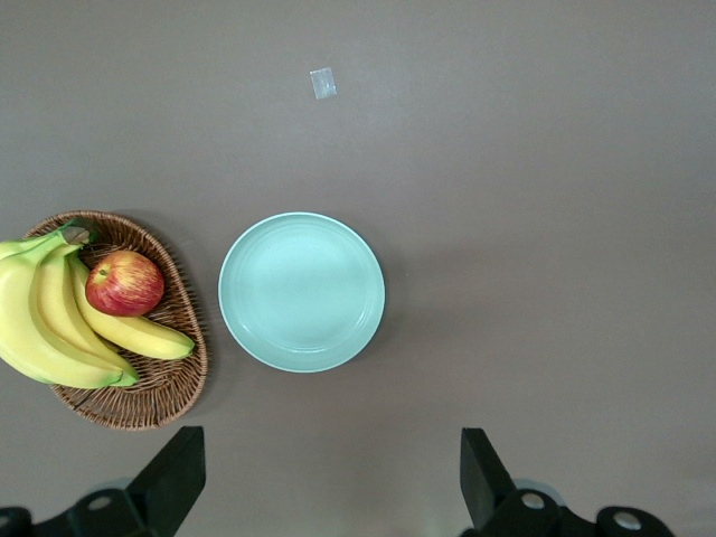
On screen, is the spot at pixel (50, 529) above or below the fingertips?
below
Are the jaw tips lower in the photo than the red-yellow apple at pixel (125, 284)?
yes
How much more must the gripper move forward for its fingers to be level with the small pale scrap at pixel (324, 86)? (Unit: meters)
0.347 meters
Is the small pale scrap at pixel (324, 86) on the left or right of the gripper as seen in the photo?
left
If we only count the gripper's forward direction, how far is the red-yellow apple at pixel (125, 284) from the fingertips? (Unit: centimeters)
29.8 centimeters
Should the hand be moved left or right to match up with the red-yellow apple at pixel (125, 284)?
left
